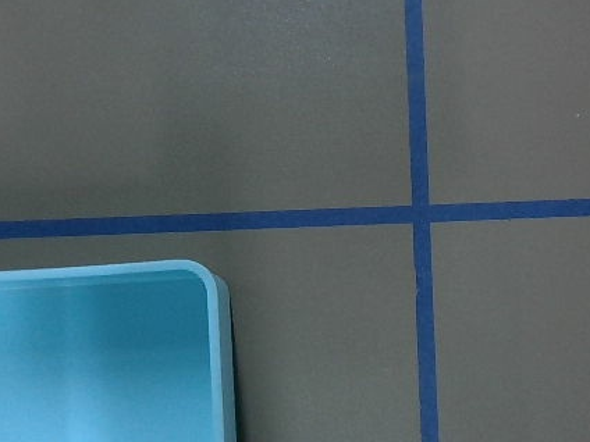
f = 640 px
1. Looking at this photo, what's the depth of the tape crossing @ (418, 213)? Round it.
37 cm
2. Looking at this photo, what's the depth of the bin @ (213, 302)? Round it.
27 cm
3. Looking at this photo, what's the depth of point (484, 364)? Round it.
37 cm
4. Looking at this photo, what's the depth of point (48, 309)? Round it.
38 cm
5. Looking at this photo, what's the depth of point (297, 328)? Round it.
37 cm
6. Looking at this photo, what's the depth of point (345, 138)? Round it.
38 cm
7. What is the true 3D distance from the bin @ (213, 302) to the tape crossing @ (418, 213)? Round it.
15 cm
